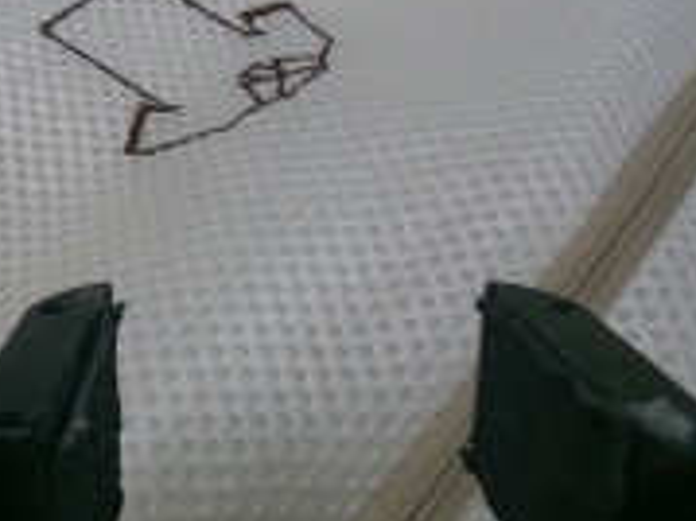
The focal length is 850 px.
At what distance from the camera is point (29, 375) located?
7.7cm

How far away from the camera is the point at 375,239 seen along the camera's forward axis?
17.9cm

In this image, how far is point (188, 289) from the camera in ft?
0.535

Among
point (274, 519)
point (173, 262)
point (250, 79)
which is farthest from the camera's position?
point (250, 79)

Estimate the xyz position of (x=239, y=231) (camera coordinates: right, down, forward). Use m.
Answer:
(-0.023, -0.006, 0.174)

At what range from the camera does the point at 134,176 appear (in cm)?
17.6

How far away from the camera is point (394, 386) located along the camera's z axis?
0.160 metres

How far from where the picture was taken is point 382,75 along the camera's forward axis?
0.680 ft

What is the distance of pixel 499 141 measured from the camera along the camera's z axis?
0.659ft

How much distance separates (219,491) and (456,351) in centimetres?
5.4

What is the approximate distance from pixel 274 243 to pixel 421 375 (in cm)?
4.0

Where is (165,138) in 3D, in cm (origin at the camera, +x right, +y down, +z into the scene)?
(-4.0, -2.7, 18.3)

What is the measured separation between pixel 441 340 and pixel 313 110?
63 mm

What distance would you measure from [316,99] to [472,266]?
0.178 feet

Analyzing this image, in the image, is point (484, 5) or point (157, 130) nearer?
point (157, 130)

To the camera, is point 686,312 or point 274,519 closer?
point 274,519

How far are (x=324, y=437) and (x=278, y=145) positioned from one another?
0.069 m

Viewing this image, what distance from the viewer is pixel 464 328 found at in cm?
17.1

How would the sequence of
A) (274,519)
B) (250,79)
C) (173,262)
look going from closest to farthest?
(274,519)
(173,262)
(250,79)

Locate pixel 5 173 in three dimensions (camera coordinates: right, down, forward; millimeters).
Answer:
(-72, -18, 170)

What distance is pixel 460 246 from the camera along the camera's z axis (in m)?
0.182

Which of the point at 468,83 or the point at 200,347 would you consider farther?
the point at 468,83

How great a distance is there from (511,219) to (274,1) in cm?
8.3
